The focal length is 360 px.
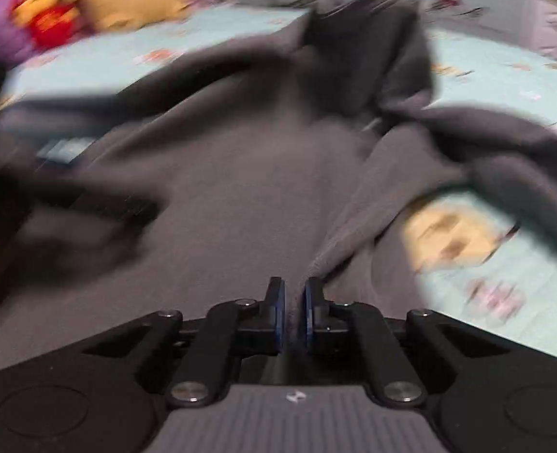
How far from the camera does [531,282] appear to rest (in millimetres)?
189

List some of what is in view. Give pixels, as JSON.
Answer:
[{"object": "sweater", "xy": [225, 175]}]

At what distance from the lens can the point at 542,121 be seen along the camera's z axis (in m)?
0.439

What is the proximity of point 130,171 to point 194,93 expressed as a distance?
3.94 inches

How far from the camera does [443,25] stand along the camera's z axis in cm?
186.3

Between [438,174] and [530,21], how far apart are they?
2302 millimetres

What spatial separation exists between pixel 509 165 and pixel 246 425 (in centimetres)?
27.2

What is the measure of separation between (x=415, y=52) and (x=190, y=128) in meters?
0.217

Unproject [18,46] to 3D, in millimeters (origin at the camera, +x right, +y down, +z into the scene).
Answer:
(-778, -503, 753)

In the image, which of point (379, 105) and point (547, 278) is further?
point (379, 105)

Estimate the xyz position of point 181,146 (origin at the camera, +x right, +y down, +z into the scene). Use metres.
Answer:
(-0.084, -0.067, 0.296)

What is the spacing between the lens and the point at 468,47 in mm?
896

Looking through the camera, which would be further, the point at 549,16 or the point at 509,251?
the point at 549,16

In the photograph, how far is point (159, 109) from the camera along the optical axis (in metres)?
0.329

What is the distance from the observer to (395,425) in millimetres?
50

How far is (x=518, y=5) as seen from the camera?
1.543 metres

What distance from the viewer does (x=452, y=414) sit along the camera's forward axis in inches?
1.94

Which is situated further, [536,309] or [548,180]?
[548,180]
